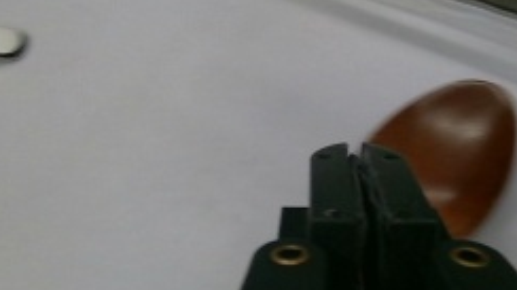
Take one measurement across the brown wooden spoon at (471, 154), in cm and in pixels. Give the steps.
Physical size ≈ 3.6 cm
Edges: (421, 97), (502, 189)
Apparent size = √((502 - 421)² + (189 - 97)²) = 123 px
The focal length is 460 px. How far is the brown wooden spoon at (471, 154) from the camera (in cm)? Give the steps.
Depth = focal length · physical size / apparent size = 460 · 3.6 / 123 = 13.5 cm
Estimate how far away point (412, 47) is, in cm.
17.3
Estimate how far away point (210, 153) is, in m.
0.16
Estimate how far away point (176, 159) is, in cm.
15.8
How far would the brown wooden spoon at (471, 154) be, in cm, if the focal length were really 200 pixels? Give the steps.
Depth = focal length · physical size / apparent size = 200 · 3.6 / 123 = 5.9 cm
